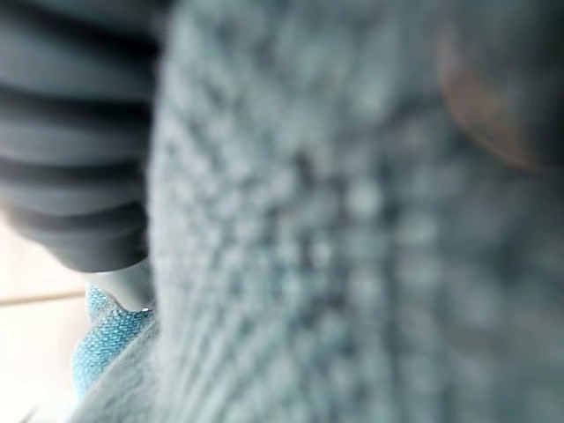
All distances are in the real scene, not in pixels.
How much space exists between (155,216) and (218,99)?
0.112 feet

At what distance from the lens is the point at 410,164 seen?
0.138ft

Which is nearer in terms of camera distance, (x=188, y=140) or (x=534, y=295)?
(x=534, y=295)

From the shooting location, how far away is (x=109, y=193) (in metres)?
0.07

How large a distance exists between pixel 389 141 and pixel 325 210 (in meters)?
0.01

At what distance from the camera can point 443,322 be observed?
4.1 cm

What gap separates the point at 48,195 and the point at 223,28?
56 mm

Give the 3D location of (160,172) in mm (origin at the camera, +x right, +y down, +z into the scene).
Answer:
(-28, -12, 64)

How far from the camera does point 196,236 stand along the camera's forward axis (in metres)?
0.06

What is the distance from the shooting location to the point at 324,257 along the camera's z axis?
1.92 inches

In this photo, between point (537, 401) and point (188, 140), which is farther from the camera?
point (188, 140)

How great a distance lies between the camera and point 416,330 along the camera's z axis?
0.04 meters

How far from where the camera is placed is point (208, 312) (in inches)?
2.36

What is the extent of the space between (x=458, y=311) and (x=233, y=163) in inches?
1.82

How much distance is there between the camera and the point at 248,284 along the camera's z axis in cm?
5.4

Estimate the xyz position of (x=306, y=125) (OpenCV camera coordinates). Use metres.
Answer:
(0.005, -0.017, 0.047)

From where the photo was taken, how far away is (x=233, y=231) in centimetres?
5.5

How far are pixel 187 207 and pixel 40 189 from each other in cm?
3.4

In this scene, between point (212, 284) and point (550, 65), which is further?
point (212, 284)

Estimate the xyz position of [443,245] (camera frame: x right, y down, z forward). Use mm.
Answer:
(26, 3, 41)

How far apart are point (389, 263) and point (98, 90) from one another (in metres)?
0.06
